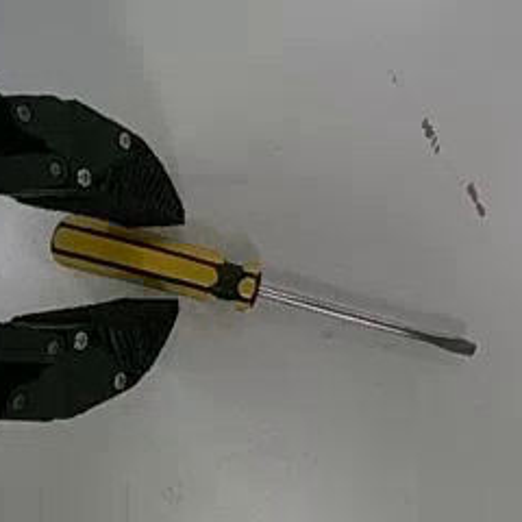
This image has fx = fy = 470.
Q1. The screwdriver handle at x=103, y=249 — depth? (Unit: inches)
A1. Approx. 6.7 inches

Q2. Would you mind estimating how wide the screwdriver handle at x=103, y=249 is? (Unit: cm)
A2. Approx. 1.7 centimetres

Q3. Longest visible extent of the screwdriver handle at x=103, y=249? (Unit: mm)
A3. Approx. 75 millimetres

